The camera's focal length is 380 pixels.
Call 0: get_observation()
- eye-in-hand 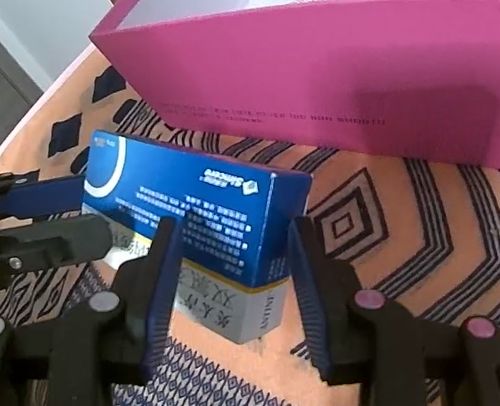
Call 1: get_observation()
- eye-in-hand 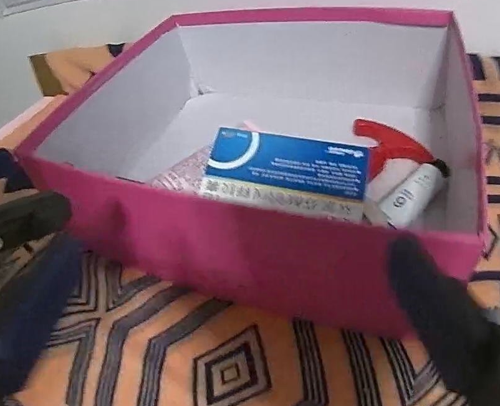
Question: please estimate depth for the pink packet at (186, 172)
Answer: 11.0 inches

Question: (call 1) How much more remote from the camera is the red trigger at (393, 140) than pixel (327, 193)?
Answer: 2.8 inches

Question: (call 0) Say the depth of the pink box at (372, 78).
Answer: 6.2 inches

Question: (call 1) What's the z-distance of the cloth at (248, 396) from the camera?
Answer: 7.9 inches

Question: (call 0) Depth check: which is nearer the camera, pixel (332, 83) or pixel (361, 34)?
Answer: pixel (361, 34)

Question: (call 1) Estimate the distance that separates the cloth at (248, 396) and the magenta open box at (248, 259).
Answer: 3.3 inches

